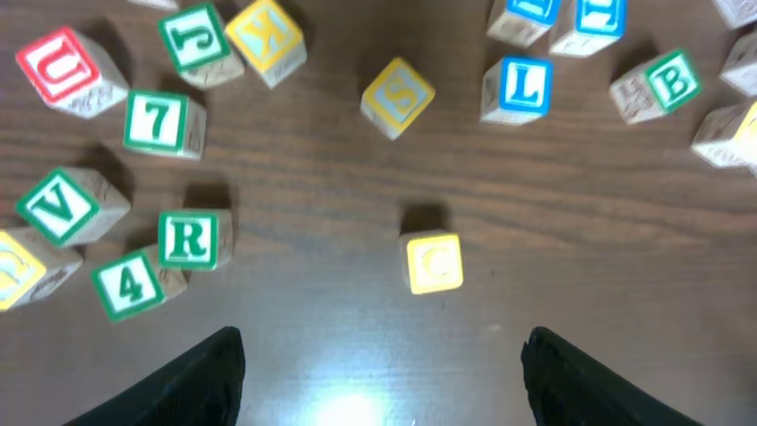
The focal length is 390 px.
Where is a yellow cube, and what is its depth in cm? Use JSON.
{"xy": [398, 96], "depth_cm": 21.0}
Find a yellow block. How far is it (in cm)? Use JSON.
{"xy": [21, 270], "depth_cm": 19.2}
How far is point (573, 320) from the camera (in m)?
0.260
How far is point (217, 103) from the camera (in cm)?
22.9
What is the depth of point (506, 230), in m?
0.252
